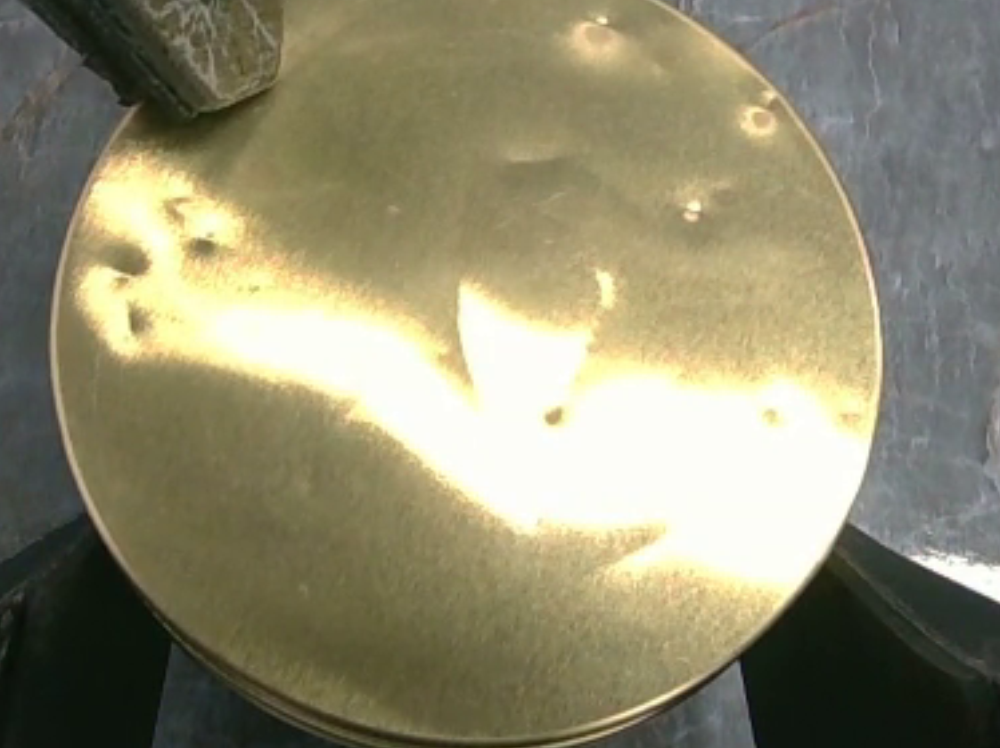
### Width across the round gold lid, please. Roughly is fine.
About 8 cm

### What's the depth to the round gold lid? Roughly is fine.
About 10 cm

